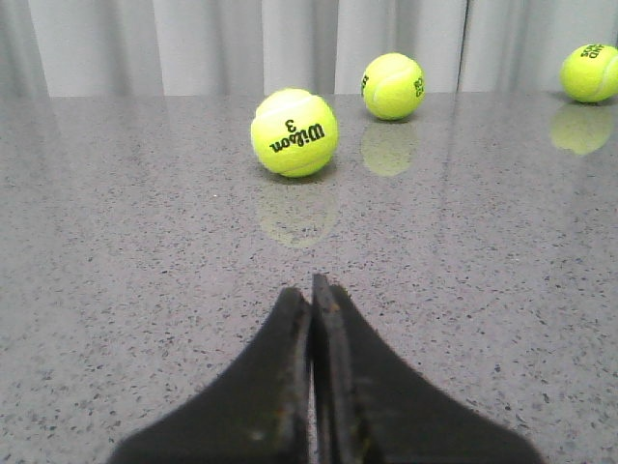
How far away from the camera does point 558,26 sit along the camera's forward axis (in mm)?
618

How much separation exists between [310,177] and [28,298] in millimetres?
218

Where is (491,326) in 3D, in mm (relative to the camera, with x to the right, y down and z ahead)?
(85, 54, 223)

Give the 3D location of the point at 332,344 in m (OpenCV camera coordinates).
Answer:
(0.004, 0.026, 0.091)

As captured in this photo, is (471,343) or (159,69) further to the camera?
(159,69)

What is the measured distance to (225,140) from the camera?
48.9 centimetres

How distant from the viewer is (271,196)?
0.361 metres

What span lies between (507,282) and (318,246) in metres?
0.109

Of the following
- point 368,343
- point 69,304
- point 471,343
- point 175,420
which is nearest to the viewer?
point 175,420

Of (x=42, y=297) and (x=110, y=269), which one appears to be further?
(x=110, y=269)

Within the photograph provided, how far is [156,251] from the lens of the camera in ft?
0.965

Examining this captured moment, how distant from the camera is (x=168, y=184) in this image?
392 millimetres

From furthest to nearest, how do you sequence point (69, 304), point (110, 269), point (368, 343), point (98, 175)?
point (98, 175)
point (110, 269)
point (69, 304)
point (368, 343)

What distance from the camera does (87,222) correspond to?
0.332 meters

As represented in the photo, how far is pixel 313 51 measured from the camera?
0.631 metres

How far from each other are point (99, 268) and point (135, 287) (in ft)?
0.112

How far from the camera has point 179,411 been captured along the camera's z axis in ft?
0.221

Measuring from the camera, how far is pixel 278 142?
36.0 centimetres

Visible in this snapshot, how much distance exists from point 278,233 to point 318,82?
392 millimetres

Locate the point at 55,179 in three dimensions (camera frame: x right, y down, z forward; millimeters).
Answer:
(-218, -27, 410)

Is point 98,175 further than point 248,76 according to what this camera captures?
No

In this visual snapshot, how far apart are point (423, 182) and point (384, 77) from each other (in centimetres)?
16.9
